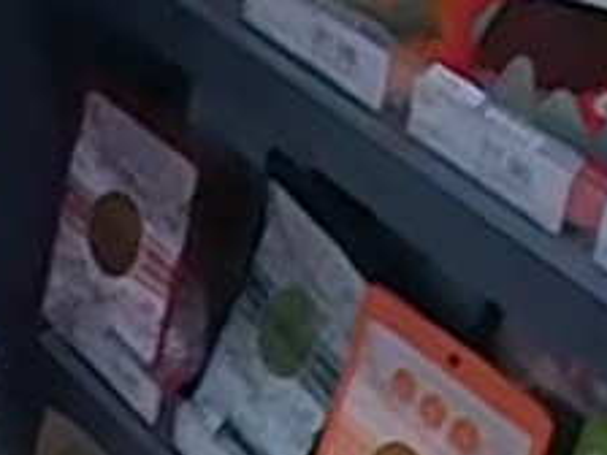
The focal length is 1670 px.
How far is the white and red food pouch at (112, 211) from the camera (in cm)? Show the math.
Opposite edges: (105, 96), (50, 317)
True span ≈ 14.4 cm
Span in the image = √((105 - 50)² + (317 - 96)²) = 228 px
Depth = focal length · true span / span in the image = 1670 · 14.4 / 228 = 105.5 cm
